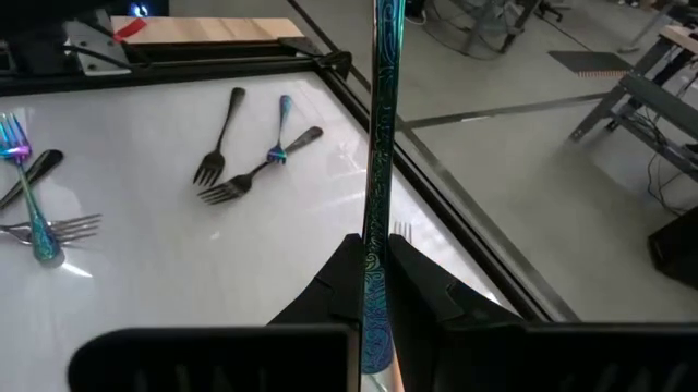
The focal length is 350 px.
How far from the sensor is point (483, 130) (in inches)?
93.56

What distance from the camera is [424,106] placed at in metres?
2.363

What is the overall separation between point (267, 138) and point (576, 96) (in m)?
3.637

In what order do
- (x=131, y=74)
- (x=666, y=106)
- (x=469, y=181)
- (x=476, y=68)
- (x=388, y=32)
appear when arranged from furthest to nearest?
(x=476, y=68)
(x=666, y=106)
(x=469, y=181)
(x=131, y=74)
(x=388, y=32)

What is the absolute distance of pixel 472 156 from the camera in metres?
2.140

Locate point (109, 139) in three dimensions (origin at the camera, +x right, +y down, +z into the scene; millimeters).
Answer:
(-263, -60, 391)

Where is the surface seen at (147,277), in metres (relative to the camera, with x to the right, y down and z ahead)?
(-0.173, 0.072, 0.306)

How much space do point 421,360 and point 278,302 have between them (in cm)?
27.2

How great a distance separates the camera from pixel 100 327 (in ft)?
0.892

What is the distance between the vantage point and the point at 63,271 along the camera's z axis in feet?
0.951

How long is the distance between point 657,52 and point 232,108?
2810mm

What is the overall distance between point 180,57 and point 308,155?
9.99 inches

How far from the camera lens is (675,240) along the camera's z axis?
186.7cm

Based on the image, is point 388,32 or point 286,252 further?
point 286,252

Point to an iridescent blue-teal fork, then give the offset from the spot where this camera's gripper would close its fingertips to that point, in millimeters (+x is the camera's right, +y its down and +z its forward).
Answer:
(384, 142), offset (-1, -32, -15)

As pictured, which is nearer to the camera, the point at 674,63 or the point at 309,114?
the point at 309,114

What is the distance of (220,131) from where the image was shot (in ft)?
1.466

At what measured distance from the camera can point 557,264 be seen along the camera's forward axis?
173.1cm
